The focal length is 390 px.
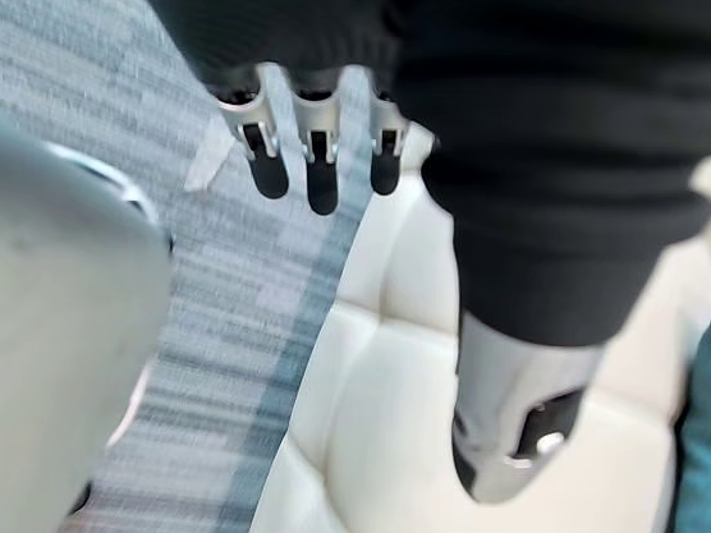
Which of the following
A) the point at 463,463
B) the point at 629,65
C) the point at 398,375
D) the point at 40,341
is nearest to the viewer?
the point at 629,65

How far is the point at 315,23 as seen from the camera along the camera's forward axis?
2.89 inches

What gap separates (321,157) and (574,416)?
0.135 metres

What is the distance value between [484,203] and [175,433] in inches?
25.01

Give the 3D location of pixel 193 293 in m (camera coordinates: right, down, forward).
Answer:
(-0.238, 0.038, 0.580)

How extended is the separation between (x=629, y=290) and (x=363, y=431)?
0.364 meters

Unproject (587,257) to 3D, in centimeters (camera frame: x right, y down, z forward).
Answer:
(3.6, -0.1, 6.0)

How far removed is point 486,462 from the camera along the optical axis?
90 mm

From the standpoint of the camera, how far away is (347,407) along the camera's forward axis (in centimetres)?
43.3

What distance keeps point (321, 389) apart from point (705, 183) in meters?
0.459

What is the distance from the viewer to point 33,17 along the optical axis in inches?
19.77

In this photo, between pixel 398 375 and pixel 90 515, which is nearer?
pixel 398 375

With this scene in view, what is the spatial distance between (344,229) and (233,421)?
35.3 centimetres

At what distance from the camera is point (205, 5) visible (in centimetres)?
7.5

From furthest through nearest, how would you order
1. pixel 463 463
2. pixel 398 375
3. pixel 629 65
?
pixel 398 375
pixel 463 463
pixel 629 65

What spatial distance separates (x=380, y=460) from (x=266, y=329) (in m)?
0.324

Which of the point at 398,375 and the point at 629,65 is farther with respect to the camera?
the point at 398,375

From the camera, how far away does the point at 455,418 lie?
9.4 centimetres

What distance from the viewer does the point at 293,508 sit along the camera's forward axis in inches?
18.39

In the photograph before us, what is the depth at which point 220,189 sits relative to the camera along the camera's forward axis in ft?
1.940

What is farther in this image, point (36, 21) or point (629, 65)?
point (36, 21)

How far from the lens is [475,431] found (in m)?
0.087

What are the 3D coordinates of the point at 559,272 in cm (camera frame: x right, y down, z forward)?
(3.2, 0.1, 6.2)
